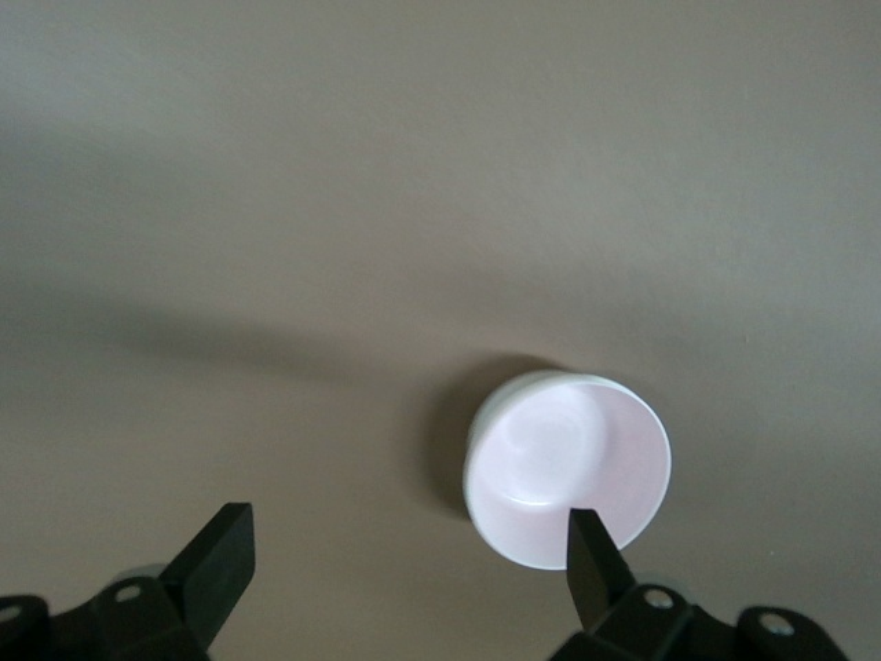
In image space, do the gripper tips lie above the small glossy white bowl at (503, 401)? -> No.
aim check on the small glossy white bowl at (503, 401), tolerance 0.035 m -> no
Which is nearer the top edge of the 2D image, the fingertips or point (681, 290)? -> Point (681, 290) is closer to the top edge than the fingertips.
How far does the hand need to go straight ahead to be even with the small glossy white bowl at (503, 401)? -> Looks like 5.5 in.
